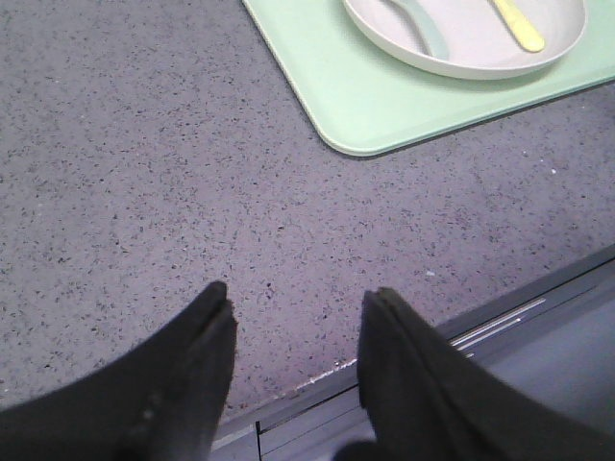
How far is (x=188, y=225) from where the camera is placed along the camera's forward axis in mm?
311

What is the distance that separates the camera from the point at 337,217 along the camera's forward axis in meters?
0.321

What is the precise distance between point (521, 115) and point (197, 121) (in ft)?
0.847

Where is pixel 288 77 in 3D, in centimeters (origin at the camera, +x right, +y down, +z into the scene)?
(-1.6, -10.6, 37.9)

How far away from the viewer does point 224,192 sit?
1.070 feet

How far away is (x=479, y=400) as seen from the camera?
0.235 ft

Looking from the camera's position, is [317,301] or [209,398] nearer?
[209,398]

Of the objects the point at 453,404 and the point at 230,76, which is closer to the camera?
the point at 453,404

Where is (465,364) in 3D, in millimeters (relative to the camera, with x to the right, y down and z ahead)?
(27, 27, 83)

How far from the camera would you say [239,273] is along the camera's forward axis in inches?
11.61

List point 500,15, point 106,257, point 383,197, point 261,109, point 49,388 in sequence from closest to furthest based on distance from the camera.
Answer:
point 49,388 < point 106,257 < point 383,197 < point 261,109 < point 500,15

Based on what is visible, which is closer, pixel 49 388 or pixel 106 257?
pixel 49 388

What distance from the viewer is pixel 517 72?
1.239 ft

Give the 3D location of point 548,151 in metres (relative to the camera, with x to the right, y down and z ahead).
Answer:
(0.184, -0.045, 0.365)

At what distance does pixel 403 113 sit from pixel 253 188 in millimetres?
136

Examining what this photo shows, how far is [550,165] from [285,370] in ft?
0.815

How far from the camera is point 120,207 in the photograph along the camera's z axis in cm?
31.4

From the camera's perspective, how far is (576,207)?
33.9 cm

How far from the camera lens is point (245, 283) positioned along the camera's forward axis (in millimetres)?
291

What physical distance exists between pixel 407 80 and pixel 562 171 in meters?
0.139

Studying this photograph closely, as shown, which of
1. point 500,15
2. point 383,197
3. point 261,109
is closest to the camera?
point 383,197

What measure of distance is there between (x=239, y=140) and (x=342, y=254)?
11.8 cm

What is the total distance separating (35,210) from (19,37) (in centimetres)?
17.9
